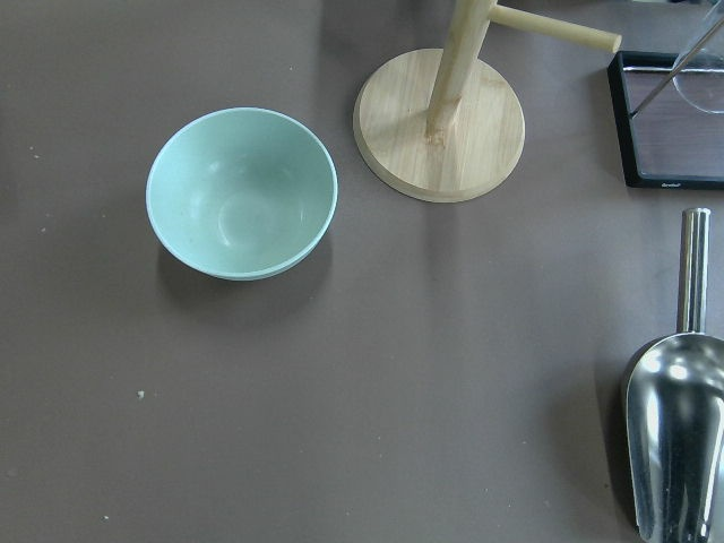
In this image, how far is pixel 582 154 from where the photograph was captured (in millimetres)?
459

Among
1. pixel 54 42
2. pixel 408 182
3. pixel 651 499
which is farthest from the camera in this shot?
pixel 54 42

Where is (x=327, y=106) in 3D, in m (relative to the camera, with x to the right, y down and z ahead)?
(-0.032, -0.144, 0.461)

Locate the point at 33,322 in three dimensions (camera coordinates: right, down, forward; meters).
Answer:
(-0.246, 0.040, 0.389)

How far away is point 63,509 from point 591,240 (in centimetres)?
44.0

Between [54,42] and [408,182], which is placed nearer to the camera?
[408,182]

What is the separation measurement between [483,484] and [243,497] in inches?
6.58

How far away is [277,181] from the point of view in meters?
0.416

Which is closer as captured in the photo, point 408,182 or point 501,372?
point 501,372

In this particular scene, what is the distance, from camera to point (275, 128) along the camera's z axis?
395 millimetres

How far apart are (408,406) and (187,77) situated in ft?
1.117

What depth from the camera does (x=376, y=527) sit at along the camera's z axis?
357 millimetres

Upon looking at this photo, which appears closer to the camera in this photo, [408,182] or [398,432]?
[398,432]

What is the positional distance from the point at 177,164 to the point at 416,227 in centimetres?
19.1

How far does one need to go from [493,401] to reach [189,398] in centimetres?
22.2

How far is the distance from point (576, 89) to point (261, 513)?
442 millimetres

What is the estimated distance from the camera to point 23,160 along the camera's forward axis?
1.412 feet

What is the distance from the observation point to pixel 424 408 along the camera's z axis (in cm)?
38.3

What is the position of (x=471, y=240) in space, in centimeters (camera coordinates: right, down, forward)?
(8.8, -2.4, 42.7)

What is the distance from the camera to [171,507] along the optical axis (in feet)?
1.163

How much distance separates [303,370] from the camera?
1.273 feet

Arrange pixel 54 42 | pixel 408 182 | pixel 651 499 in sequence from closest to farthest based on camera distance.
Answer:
pixel 651 499, pixel 408 182, pixel 54 42

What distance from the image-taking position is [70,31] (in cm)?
47.4
